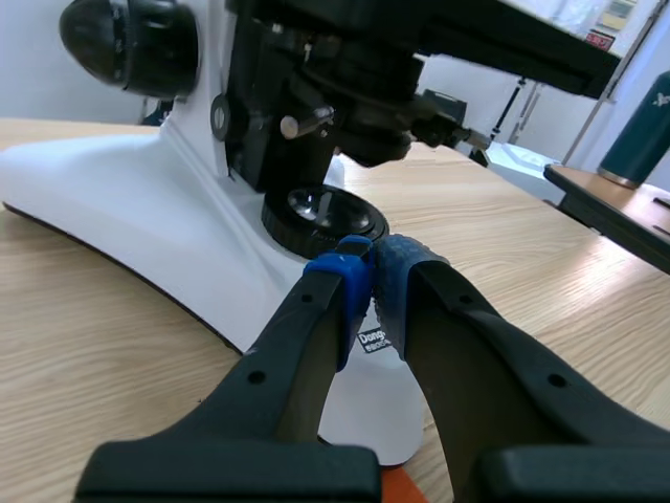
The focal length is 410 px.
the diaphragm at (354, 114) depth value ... 16cm
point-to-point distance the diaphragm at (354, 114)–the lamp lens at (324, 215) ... 5cm
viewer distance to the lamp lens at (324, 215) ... 20cm
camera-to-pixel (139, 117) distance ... 127cm
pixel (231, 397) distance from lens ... 6cm
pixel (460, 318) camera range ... 8cm
